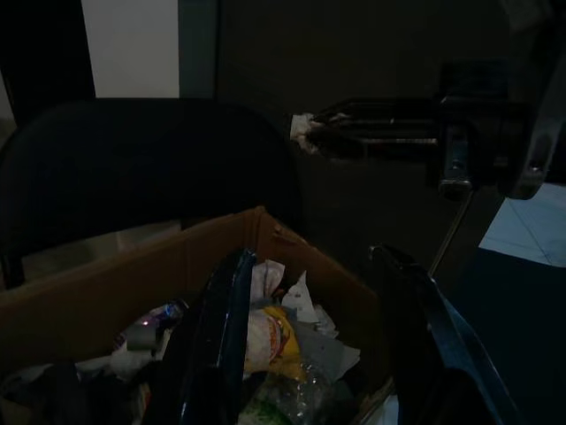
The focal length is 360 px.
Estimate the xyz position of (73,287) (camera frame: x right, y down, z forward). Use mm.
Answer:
(-225, 81, 375)

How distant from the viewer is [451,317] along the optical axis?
0.075 metres

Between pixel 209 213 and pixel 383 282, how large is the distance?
448 millimetres

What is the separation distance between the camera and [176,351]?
74 millimetres

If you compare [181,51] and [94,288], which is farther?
[181,51]

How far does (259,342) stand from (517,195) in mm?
265

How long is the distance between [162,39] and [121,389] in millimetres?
424

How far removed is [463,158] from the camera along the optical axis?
0.154 m

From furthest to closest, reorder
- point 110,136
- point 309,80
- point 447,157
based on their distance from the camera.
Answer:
1. point 309,80
2. point 110,136
3. point 447,157

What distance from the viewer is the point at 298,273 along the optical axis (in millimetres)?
514

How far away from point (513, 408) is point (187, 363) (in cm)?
5.8

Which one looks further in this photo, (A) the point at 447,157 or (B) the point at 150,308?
(B) the point at 150,308

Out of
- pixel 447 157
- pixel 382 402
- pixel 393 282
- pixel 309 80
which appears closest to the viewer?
pixel 393 282

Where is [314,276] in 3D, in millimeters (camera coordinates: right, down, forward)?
(38, 91, 497)

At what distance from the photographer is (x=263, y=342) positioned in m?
0.344

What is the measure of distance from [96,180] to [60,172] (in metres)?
0.040

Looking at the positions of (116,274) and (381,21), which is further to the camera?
(381,21)

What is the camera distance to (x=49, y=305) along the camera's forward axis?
0.365m

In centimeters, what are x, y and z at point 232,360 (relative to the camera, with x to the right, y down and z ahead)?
(-1.2, 3.2, 7.6)

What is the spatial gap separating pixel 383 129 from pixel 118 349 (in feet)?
1.180

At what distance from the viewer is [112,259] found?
15.87 inches

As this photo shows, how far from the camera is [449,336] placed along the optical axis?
70 millimetres

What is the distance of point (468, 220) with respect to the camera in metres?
0.623
